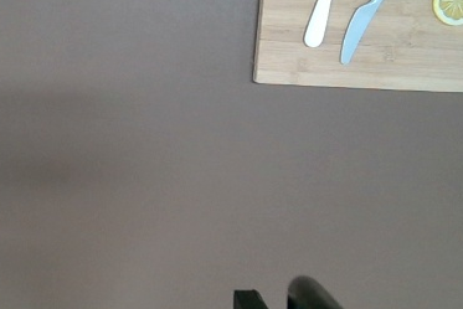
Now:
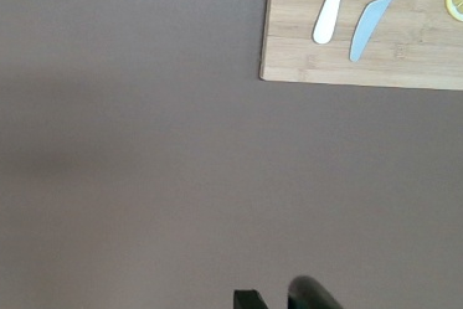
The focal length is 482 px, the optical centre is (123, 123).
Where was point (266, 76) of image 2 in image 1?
[259, 79]
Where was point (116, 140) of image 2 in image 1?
[112, 143]
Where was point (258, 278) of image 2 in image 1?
[257, 279]
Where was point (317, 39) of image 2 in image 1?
[308, 42]
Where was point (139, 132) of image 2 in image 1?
[135, 134]
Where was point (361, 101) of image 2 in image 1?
[353, 103]
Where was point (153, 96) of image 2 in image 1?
[148, 99]
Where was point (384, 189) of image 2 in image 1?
[376, 189]
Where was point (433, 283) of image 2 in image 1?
[427, 283]
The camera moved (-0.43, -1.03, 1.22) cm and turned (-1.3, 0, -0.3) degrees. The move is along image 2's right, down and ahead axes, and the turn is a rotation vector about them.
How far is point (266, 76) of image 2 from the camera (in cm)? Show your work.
Same point in image 1: (259, 79)
Lens distortion: small
Corrected for the turn = (259, 79) rotated by (1.3, 0, 0.3) degrees = (260, 69)
Shift in y = 69 − 76 = -7 px, too small to triangulate
Depth ≈ 60.0 cm
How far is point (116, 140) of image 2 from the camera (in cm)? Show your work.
Same point in image 1: (112, 143)
Lens distortion: small
Corrected for the turn = (112, 143) rotated by (1.3, 0, 0.3) degrees = (112, 132)
Shift in y = 132 − 140 = -8 px, too small to triangulate
Depth ≈ 63.2 cm
